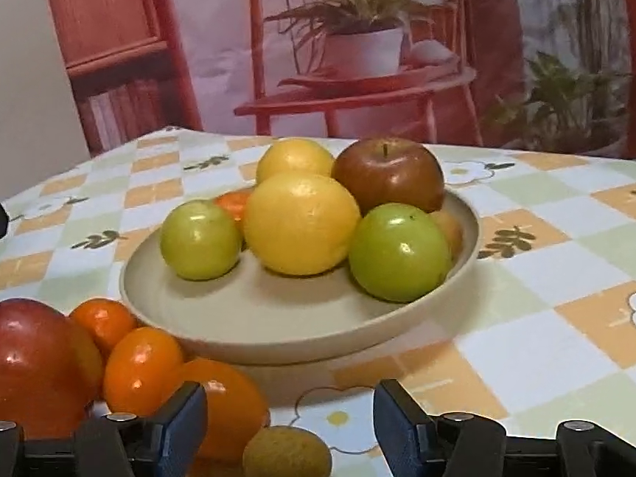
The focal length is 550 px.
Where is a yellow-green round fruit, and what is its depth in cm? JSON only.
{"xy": [287, 461], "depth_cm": 16.5}
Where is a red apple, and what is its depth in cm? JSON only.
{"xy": [33, 371], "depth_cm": 18.2}
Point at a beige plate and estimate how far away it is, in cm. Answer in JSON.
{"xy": [254, 318], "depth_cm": 27.4}
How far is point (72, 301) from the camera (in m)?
0.332
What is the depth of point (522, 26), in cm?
93.9
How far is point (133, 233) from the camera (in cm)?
41.6
